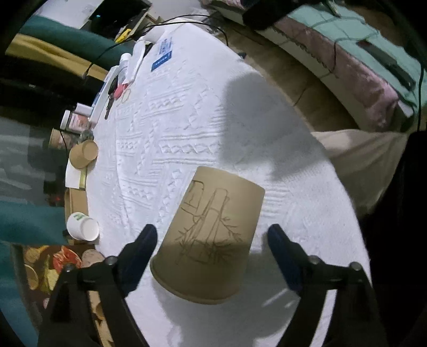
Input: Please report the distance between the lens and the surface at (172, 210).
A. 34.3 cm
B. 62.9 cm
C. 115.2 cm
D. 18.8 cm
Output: D.
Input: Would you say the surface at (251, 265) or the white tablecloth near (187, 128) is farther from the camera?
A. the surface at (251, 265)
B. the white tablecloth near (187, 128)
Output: B.
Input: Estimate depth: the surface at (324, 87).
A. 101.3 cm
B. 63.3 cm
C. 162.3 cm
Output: B.
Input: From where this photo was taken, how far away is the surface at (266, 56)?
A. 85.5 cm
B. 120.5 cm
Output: A.
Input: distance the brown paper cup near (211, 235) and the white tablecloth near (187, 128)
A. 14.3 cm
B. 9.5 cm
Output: A.
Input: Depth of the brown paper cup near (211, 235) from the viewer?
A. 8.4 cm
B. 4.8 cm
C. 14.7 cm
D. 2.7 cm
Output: A.
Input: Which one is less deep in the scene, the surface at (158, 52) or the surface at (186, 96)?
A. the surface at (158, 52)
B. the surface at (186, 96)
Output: B.
